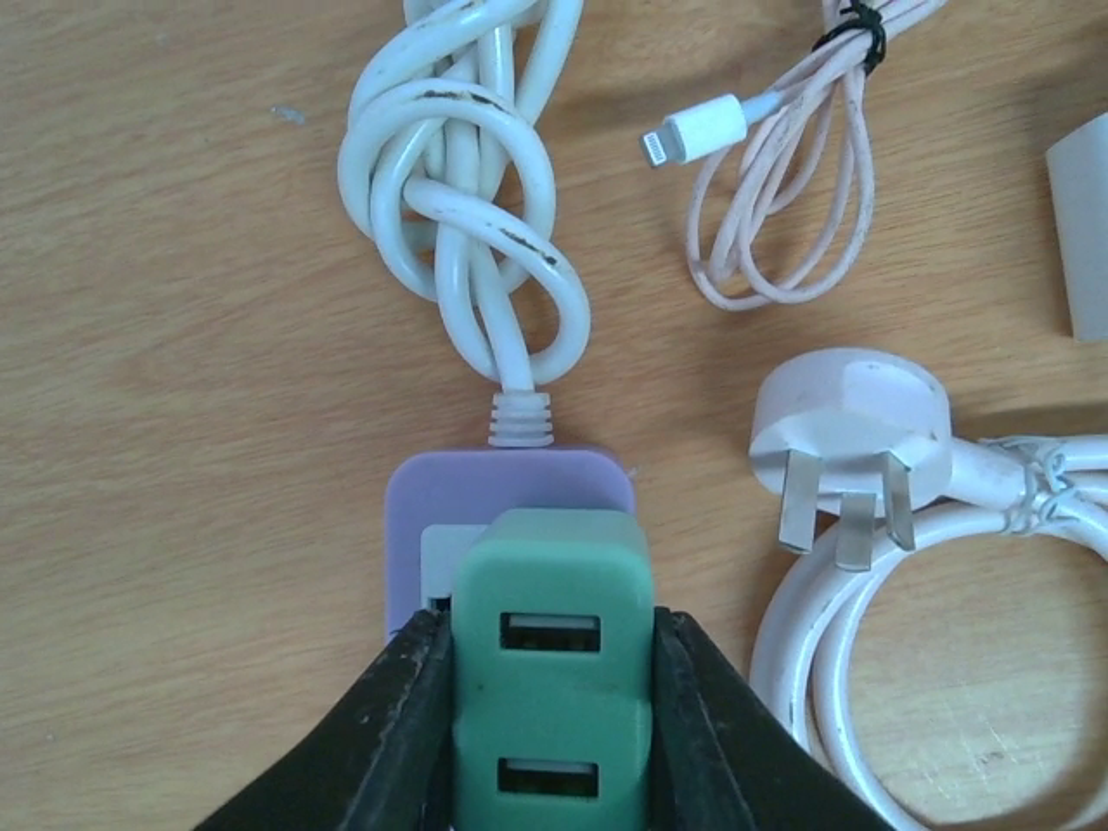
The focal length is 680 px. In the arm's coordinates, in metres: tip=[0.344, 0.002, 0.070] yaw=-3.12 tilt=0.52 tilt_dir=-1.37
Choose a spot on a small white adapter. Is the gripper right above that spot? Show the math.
Small white adapter: at (1079, 156)
Where the gripper would land: (553, 650)
Offset right in the picture ≈ 0.101 m
Offset up in the picture ≈ 0.088 m
Picture right, in the arm's axes = (cos(yaw), sin(yaw)) = (cos(-3.12), sin(-3.12)) = (-1.000, -0.022)
Picture up, in the arm's axes = (-sin(yaw), cos(yaw)) = (0.022, -1.000)
Move = offset right × picture right + offset up × picture up = 0.101 × (-1.000, -0.022) + 0.088 × (0.022, -1.000) = (-0.099, -0.090) m
New position = tip + move = (0.344, 0.002) + (-0.099, -0.090) = (0.245, -0.088) m
Distance to move = √((-0.099)² + (-0.090)²) = 0.134 m
Lined up (within 0.02 m)? 0.134 ≥ 0.02, so no
